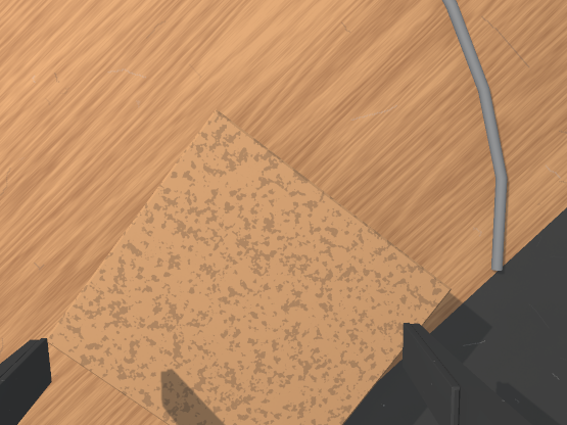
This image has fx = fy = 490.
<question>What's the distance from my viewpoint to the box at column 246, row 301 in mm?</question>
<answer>181</answer>
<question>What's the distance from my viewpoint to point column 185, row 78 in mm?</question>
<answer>225</answer>
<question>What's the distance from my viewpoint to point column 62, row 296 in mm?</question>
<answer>234</answer>
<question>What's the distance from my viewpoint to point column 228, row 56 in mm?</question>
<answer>225</answer>
